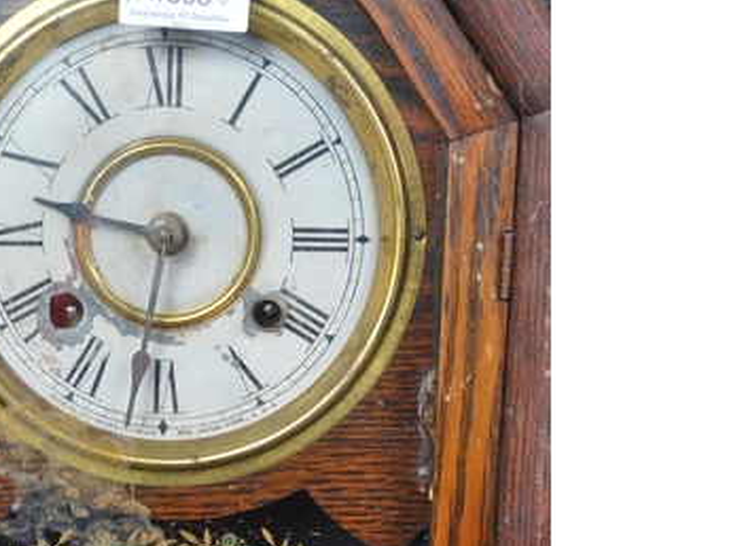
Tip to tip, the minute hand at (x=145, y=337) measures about 70 mm.
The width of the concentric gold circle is 68 mm.
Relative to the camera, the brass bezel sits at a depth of 698 mm.
